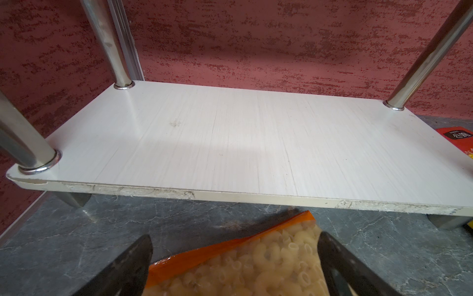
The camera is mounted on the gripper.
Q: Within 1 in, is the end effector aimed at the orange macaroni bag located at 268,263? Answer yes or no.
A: no
